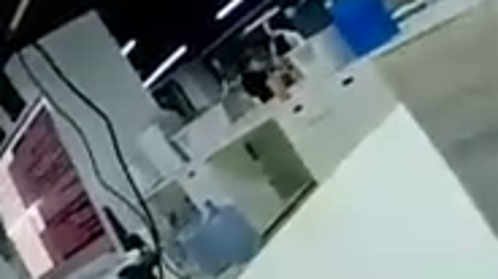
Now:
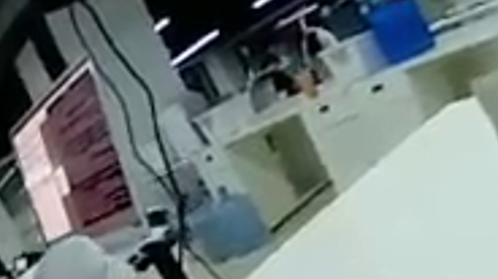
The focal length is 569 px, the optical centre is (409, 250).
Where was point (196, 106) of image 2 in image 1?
[172, 125]
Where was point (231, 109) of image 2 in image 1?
[207, 123]
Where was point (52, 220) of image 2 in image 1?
[34, 258]
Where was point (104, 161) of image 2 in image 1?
[72, 193]
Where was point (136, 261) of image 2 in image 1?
out of view
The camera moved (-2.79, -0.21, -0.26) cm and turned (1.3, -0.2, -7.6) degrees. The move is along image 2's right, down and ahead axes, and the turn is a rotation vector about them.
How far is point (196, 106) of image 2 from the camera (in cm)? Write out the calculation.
Same point in image 1: (172, 125)
Lens distortion: too large to triangulate
Depth ≈ 409.4 cm
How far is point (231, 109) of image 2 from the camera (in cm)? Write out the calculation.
Same point in image 1: (207, 123)
Lens distortion: too large to triangulate
Depth ≈ 383.0 cm
